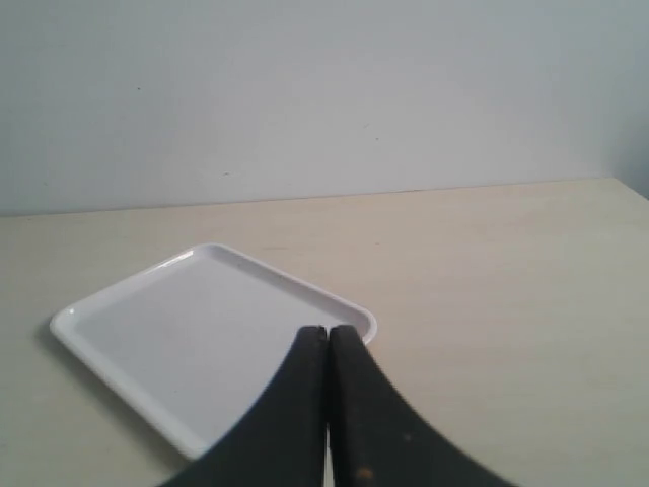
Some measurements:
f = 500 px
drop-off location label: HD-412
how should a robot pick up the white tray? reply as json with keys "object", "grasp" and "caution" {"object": "white tray", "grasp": "pinch the raised rim", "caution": "lift slowly and keep it level"}
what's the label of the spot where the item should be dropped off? HD-412
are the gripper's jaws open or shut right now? shut, jaws together
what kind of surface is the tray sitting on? a pale wood-look tabletop
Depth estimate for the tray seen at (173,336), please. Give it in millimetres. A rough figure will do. 453 millimeters
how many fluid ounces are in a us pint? there are 16 us fluid ounces in a us pint.
